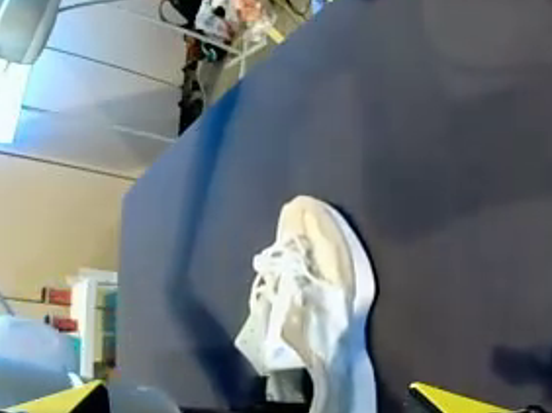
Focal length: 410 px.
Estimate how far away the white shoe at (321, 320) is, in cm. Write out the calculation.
Actual size ≈ 12.4 cm
Edge pixels: (245, 322), (364, 320)
Apparent size = sqrt((364 - 245)^2 + (322 - 320)^2) = 119 px
Depth = focal length * actual size / apparent size = 410 * 12.4 / 119 = 42.7 cm
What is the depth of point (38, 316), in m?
2.011
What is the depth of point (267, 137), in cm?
65.8
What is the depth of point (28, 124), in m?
2.104
